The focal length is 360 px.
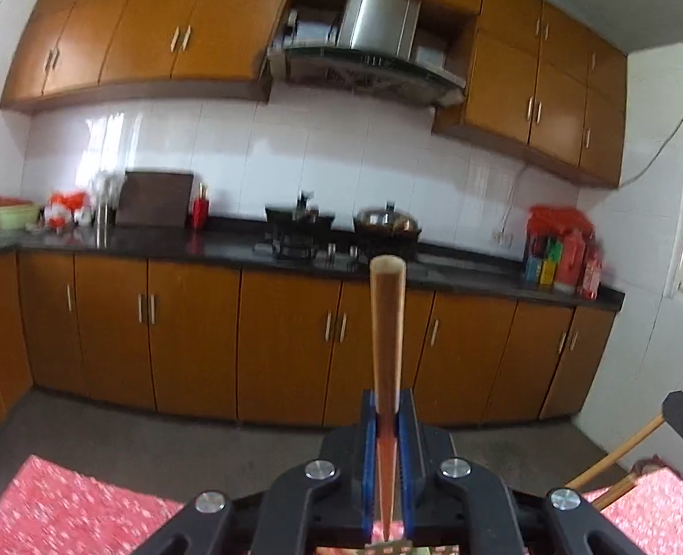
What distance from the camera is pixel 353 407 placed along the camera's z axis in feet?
4.78

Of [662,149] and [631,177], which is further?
[631,177]

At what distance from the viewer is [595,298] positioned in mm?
1565

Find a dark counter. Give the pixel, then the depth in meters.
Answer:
[157, 243], 1.330 meters

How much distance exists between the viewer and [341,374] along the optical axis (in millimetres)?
1413

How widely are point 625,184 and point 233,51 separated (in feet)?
7.08

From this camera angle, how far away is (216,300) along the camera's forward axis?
1.28 metres

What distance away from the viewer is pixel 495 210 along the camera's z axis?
1.92 metres

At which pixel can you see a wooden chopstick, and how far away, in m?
[386, 335], 0.087 m

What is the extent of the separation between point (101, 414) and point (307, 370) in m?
1.02

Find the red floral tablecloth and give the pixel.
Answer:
(70, 532)

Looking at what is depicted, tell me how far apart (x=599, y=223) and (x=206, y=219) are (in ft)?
7.42

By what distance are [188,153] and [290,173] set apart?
564 mm

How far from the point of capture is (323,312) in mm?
1340

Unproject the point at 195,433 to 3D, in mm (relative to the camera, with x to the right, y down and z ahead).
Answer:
(-649, 646, 1342)

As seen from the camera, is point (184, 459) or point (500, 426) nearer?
point (184, 459)

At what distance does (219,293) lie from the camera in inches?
50.13

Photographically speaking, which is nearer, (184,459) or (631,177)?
(184,459)

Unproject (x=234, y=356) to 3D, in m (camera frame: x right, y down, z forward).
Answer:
(-0.426, 0.302, 1.337)

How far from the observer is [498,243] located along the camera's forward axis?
1.97 m
